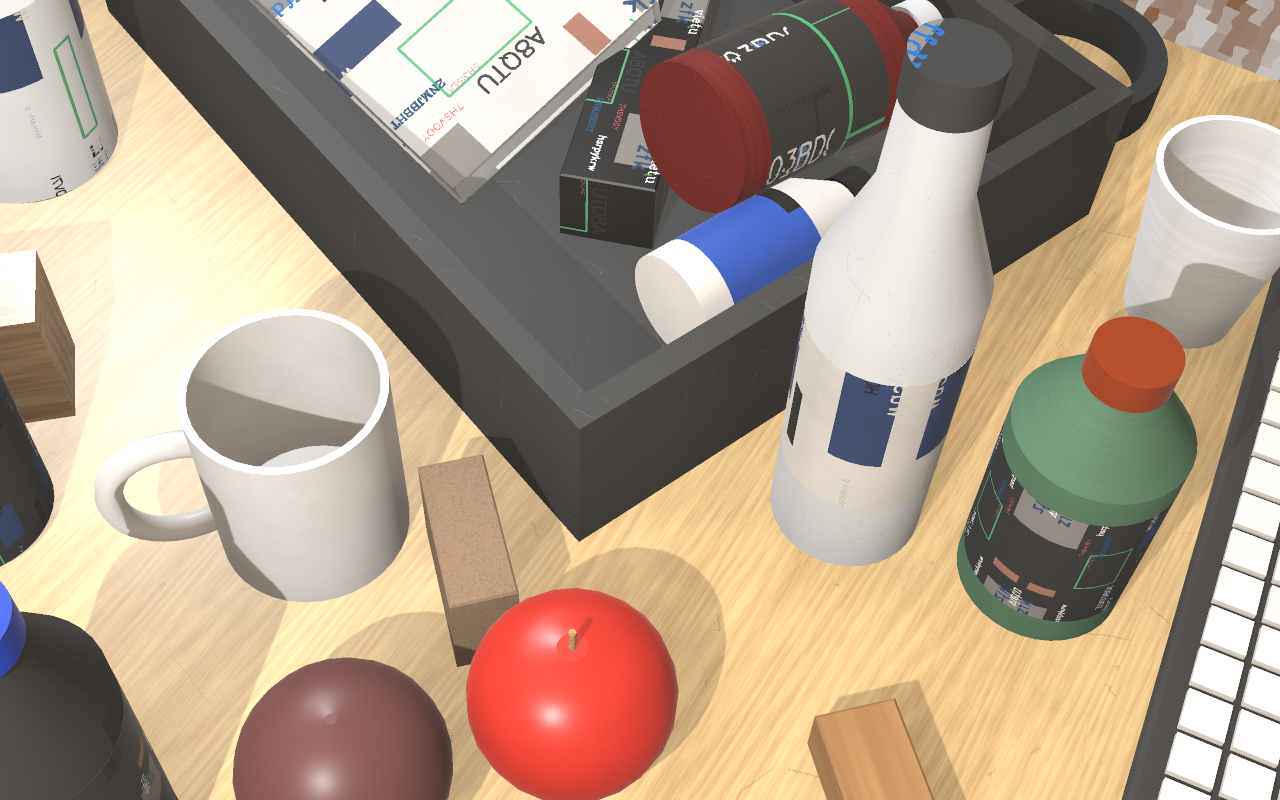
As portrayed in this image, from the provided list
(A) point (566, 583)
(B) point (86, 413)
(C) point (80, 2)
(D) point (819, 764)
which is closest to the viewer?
(D) point (819, 764)

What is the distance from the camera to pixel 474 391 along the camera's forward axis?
61.6 cm

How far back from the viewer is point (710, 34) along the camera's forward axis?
78.0 centimetres

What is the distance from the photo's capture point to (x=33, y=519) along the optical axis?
582 mm

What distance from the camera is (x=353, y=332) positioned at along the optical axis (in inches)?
21.80

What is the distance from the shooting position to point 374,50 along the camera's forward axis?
28.09 inches

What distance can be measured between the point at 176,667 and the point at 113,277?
20.0 centimetres

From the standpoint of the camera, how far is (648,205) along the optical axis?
67.3 centimetres

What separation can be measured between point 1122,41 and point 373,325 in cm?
40.7

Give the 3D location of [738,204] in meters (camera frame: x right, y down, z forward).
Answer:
(0.042, -0.083, 0.654)

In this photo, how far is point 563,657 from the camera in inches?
19.62

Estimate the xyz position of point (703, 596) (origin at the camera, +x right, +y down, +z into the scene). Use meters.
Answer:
(0.024, 0.076, 0.591)

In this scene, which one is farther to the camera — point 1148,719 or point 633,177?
point 633,177

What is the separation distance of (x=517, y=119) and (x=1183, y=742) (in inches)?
15.08

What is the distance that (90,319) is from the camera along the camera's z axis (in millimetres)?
663

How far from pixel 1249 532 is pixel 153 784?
41.4 cm

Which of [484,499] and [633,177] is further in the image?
[633,177]

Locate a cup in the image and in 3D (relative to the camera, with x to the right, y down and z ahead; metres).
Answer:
(1196, 250), at (0.225, -0.060, 0.621)
